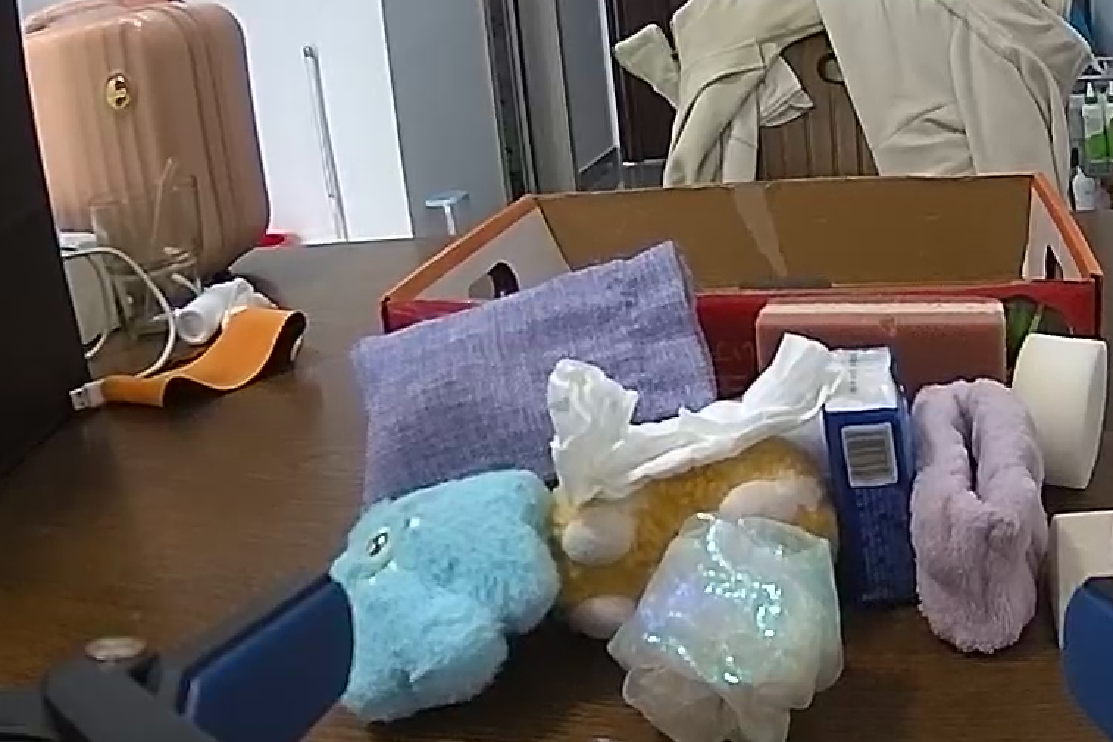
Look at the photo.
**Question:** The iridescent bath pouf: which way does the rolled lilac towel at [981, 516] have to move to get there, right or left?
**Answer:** left

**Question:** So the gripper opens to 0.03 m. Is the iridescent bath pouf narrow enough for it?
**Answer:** no

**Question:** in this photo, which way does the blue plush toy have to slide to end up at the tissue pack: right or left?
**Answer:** right

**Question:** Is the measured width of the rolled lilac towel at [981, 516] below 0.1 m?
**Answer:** yes

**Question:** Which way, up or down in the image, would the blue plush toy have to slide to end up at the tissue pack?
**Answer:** up

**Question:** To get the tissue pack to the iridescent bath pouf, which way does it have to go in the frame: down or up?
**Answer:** down

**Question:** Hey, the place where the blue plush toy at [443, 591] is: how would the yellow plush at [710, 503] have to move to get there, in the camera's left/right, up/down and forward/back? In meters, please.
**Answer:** 0.082 left; 0.026 down; 0.019 back

